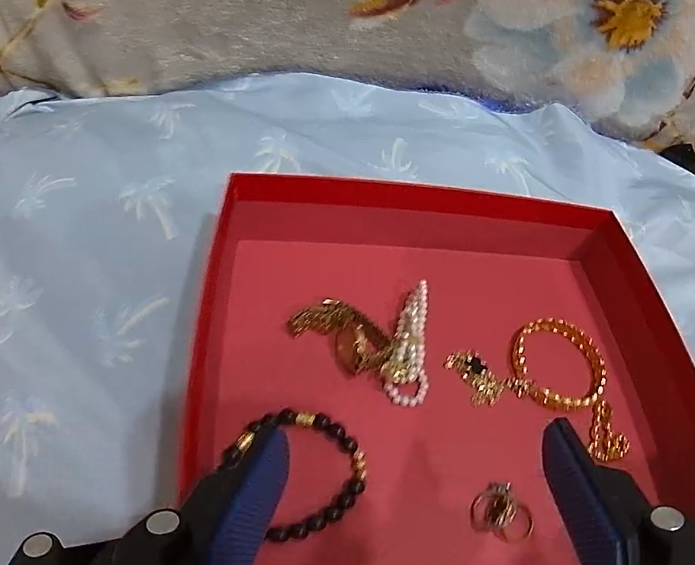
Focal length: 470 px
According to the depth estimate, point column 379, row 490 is 19.1 centimeters from the camera.
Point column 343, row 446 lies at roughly 19.9 centimeters from the camera.
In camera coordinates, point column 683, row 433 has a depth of 19.3 centimeters.
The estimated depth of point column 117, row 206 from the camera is 27.3 centimeters.
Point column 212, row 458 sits 18.5 centimeters from the camera.
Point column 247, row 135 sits 31.8 centimeters from the camera.
